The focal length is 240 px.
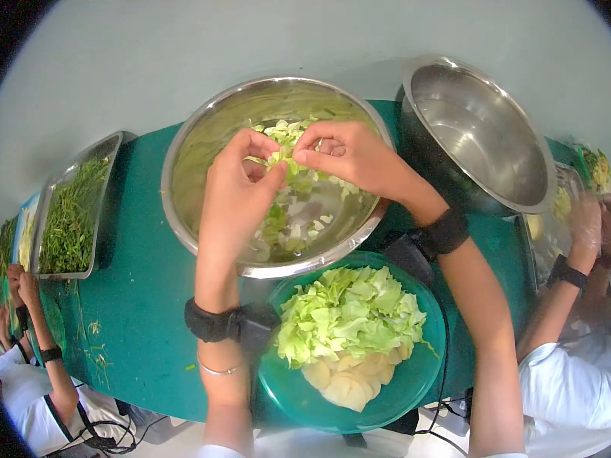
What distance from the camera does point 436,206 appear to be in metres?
0.20

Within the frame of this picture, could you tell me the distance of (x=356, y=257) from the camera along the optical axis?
0.893ft

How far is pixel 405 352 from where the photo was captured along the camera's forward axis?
0.918ft

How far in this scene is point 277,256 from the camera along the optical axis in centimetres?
31.8

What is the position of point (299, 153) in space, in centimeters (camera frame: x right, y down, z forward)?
(-0.7, -7.8, 23.4)

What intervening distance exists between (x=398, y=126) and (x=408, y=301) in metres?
0.24

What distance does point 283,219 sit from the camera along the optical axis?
1.102 ft

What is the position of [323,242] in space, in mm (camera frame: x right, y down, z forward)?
(25, 19, 325)

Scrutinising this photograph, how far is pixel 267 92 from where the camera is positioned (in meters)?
0.32

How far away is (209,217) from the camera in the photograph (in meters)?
0.18

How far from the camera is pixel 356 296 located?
0.869ft

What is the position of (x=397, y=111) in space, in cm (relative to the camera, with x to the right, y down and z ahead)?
(13.0, -17.4, 29.5)

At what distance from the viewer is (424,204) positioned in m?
0.20
